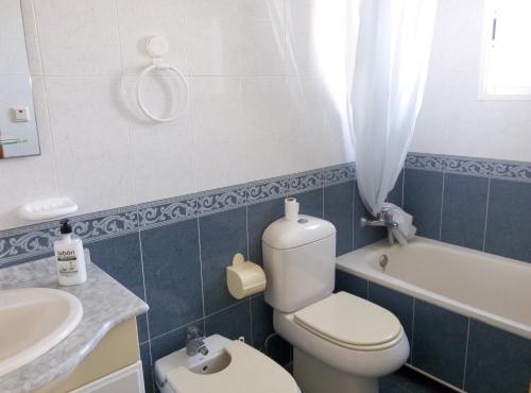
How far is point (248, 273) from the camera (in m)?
1.85
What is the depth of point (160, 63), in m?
1.49
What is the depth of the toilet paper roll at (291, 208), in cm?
194.9
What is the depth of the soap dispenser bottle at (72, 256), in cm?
126.4
